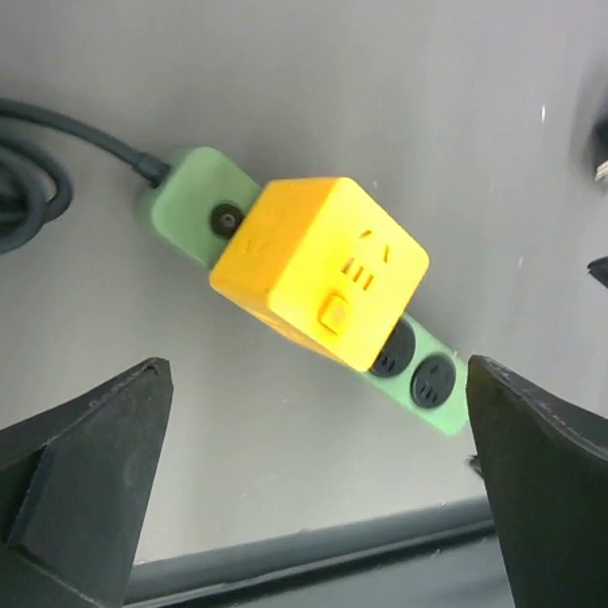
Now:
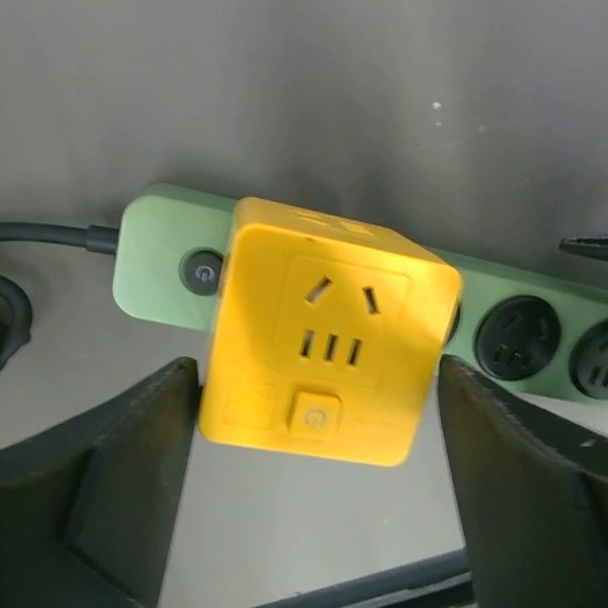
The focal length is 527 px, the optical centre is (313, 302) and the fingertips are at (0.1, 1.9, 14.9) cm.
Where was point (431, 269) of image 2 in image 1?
[417, 248]
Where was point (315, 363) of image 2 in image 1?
[347, 280]
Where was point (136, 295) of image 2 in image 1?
[169, 218]
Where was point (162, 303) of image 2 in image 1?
[185, 231]
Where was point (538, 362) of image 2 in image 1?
[397, 369]
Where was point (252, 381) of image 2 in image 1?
[312, 274]
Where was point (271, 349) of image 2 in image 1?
[324, 258]
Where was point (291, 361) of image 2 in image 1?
[335, 272]
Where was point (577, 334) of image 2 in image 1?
[422, 357]
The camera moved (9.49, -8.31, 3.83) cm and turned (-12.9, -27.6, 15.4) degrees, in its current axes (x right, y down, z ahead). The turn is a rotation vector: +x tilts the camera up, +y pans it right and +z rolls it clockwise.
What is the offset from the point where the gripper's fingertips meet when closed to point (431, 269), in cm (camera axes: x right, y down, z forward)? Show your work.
Same point in image 1: (417, 248)
Lens distortion: small
With the camera's turn undone = (417, 248) rotated by (12.9, 27.6, -15.4) degrees = (706, 14)
Shift in x = 706 - 431 = 275 px
Pixels from centre = 706 - 313 = 393 px
Depth = (focal length * move right - pixels from centre * move ahead) / shift = (527 * 9.49 - 393 * 3.83) / 275 = (5001.23 - 1505.19) / 275 = 3496.04 / 275 = 12.7 cm
Right of the camera = (x - centre x) * depth / focal length = (431 - 313) * 12.7 / 527 = 2.8 cm
Down from the camera = (y - centre y) * depth / focal length = (269 - 302) * 12.7 / 527 = -0.8 cm
From the fingertips = (right, down, depth) - fingertips = (2.8, -0.8, 12.7) - (0.1, 1.9, 14.9) = (2.7, -2.7, -2.2) cm
Between the fingers? no
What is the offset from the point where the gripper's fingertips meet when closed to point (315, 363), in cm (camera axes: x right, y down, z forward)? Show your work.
Same point in image 1: (347, 280)
Lens distortion: small
With the camera's turn undone = (347, 280) rotated by (12.9, 27.6, -15.4) degrees = (611, 93)
Shift in x = 611 - 315 = 296 px
Pixels from centre = 611 - 313 = 298 px
Depth = (focal length * move right - pixels from centre * move ahead) / shift = (527 * 9.49 - 298 * 3.83) / 296 = (5001.23 - 1141.34) / 296 = 3859.89 / 296 = 13.0 cm
Right of the camera = (x - centre x) * depth / focal length = (315 - 313) * 13.0 / 527 = 0.0 cm
Down from the camera = (y - centre y) * depth / focal length = (363 - 302) * 13.0 / 527 = 1.5 cm
From the fingertips = (right, down, depth) - fingertips = (0.0, 1.5, 13.0) - (0.1, 1.9, 14.9) = (-0.1, -0.4, -1.9) cm
Between the fingers? maybe
